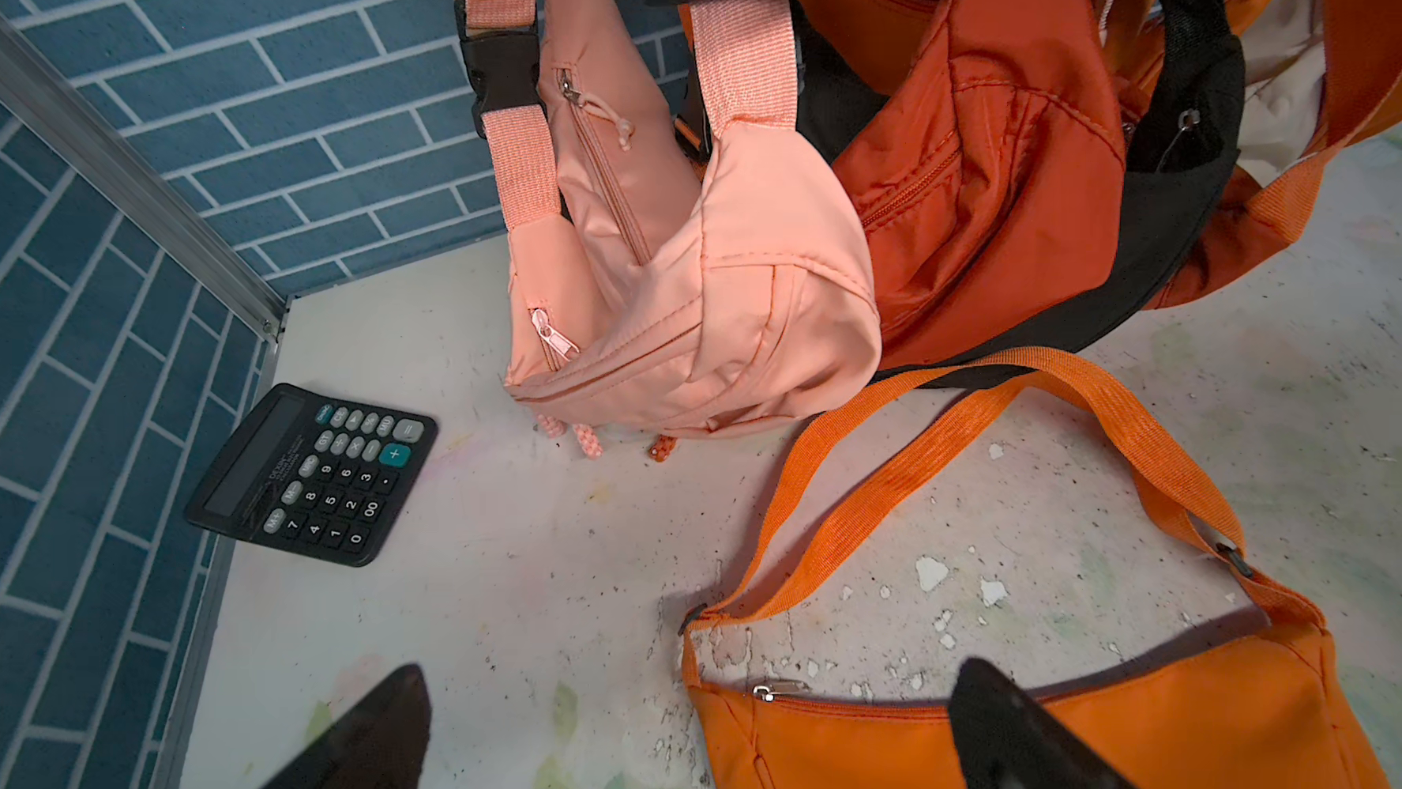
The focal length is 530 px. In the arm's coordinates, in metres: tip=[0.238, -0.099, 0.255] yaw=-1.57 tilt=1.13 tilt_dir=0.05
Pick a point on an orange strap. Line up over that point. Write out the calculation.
Orange strap: at (1178, 492)
Where the gripper would land: (734, 759)
Error right in the image ≈ 0.264 m
Error up in the image ≈ 0.115 m
Image right, in the arm's axes = (cos(yaw), sin(yaw)) = (cos(-1.57), sin(-1.57)) = (0.001, -1.000)
Image up, in the arm's axes = (-sin(yaw), cos(yaw)) = (1.000, 0.001)
Move = error right × image right + error up × image up = 0.264 × (0.001, -1.000) + 0.115 × (1.000, 0.001) = (0.115, -0.264) m
Goal = tip + move = (0.238, -0.099) + (0.115, -0.264) = (0.353, -0.363) m
Distance to move = √(0.115² + (-0.264)²) = 0.288 m
Already lined up (within 0.02 m)? 0.288 ≥ 0.02, so no
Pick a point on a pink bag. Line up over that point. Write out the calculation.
Pink bag: at (693, 307)
Where the gripper would land: (734, 759)
Error right in the image ≈ -0.003 m
Error up in the image ≈ 0.121 m
Image right, in the arm's axes = (cos(yaw), sin(yaw)) = (cos(-1.57), sin(-1.57)) = (0.001, -1.000)
Image up, in the arm's axes = (-sin(yaw), cos(yaw)) = (1.000, 0.001)
Move = error right × image right + error up × image up = -0.003 × (0.001, -1.000) + 0.121 × (1.000, 0.001) = (0.121, 0.003) m
Goal = tip + move = (0.238, -0.099) + (0.121, 0.003) = (0.359, -0.096) m
Distance to move = √(0.121² + 0.003²) = 0.121 m
Already lined up (within 0.02 m)? 0.121 ≥ 0.02, so no
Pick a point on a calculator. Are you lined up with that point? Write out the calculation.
Calculator: at (309, 479)
Where the gripper would land: (734, 759)
Error right in the image ≈ -0.323 m
Error up in the image ≈ 0.171 m
Image right, in the arm's axes = (cos(yaw), sin(yaw)) = (cos(-1.57), sin(-1.57)) = (0.001, -1.000)
Image up, in the arm's axes = (-sin(yaw), cos(yaw)) = (1.000, 0.001)
Move = error right × image right + error up × image up = -0.323 × (0.001, -1.000) + 0.171 × (1.000, 0.001) = (0.171, 0.323) m
Goal = tip + move = (0.238, -0.099) + (0.171, 0.323) = (0.409, 0.224) m
Distance to move = √(0.171² + 0.323²) = 0.365 m
Lined up (within 0.02 m)? 0.365 ≥ 0.02, so no
